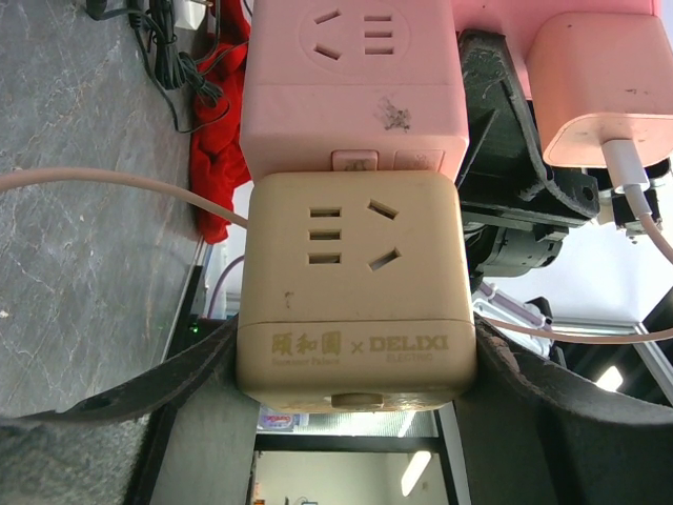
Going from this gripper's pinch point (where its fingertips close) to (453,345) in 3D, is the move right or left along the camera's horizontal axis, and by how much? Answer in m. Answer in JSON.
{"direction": "right", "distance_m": 0.019}

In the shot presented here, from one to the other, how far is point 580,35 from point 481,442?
132 mm

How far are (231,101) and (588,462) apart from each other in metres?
0.474

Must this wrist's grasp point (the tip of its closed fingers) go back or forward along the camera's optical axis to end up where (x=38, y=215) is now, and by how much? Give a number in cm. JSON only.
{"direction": "forward", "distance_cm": 5.0}

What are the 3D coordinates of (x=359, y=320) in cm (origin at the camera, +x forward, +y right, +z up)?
(10.3, 0.5, -1.5)

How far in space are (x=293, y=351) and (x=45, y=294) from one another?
0.163 metres

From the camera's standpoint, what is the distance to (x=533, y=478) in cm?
7.4

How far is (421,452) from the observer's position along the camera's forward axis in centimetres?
383.7

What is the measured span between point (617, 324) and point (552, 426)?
1.100m

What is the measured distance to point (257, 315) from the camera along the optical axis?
0.106 metres

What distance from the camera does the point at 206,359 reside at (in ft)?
0.319

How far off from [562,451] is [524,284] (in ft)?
2.913

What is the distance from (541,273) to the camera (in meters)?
0.863

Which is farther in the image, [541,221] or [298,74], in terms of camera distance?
[541,221]

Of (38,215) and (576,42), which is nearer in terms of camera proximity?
(576,42)

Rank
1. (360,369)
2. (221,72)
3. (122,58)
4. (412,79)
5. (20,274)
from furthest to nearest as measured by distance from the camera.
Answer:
(221,72)
(122,58)
(20,274)
(412,79)
(360,369)

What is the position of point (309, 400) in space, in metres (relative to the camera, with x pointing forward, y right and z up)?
(0.108, -0.006, -0.035)

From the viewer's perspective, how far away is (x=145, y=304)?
14.53 inches

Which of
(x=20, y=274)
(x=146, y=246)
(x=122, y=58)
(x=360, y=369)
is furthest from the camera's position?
(x=146, y=246)

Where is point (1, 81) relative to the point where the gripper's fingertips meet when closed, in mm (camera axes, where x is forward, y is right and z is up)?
(18, -125, 79)

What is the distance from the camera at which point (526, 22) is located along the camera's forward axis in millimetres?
152

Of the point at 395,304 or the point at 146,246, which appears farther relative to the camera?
the point at 146,246

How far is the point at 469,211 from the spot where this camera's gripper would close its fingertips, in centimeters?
11.0

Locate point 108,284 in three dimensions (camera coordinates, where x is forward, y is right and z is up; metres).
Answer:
(0.286, -0.139, -0.020)

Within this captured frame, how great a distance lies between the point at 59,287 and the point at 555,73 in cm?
23.1

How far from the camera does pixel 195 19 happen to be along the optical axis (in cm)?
38.0

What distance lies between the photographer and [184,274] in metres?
0.505
